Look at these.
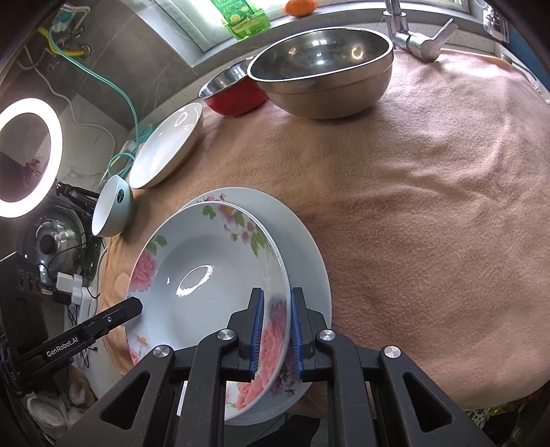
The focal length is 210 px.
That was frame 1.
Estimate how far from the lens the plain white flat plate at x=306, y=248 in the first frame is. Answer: Looks like 0.133 metres.
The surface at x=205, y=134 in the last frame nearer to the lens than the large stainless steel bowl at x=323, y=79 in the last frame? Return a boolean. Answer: False
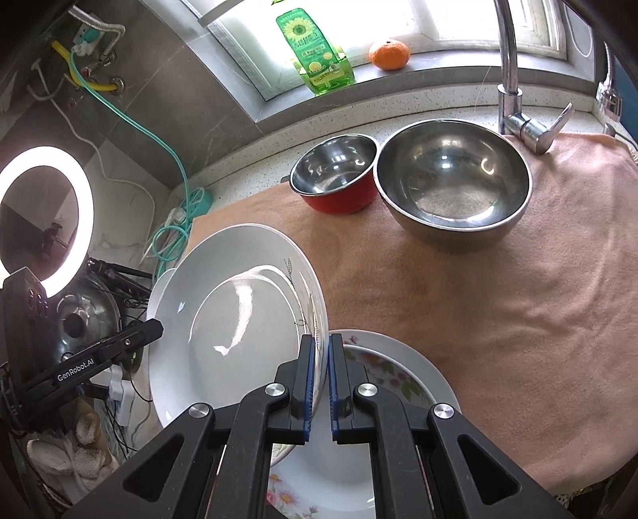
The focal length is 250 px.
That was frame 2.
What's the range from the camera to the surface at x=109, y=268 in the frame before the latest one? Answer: The camera is 0.305 metres from the surface at x=109, y=268 in the frame before the latest one.
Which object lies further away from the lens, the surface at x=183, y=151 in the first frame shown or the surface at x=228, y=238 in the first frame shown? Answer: The surface at x=183, y=151 in the first frame shown is more distant.
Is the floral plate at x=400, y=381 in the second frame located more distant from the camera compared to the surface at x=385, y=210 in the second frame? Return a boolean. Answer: False
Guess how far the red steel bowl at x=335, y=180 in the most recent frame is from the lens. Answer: The red steel bowl at x=335, y=180 in the most recent frame sits about 0.298 metres away.
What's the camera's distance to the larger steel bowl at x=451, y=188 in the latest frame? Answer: Roughly 0.207 metres.
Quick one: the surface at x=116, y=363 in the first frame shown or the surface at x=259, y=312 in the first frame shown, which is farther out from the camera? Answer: The surface at x=116, y=363 in the first frame shown.
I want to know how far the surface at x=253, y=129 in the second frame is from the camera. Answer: 0.440 metres, roughly.
